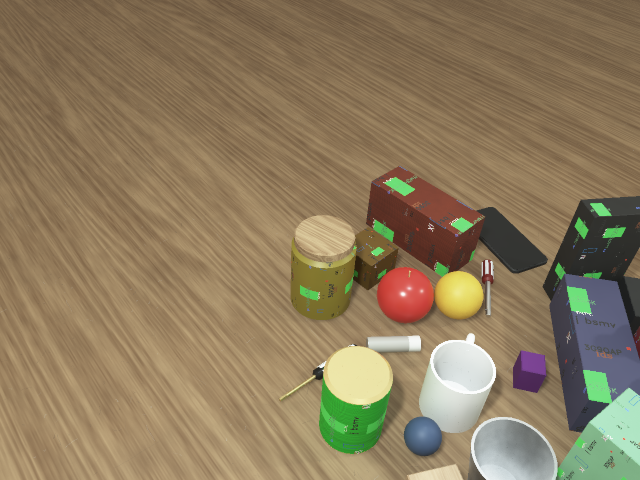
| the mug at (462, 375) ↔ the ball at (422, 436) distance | 4.5 in |
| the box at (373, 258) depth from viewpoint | 32.5 in |
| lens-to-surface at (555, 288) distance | 32.9 in |
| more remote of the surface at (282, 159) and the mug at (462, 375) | The surface at (282, 159) |
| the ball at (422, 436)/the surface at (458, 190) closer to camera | The ball at (422, 436) |
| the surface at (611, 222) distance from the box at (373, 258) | 12.3 in |
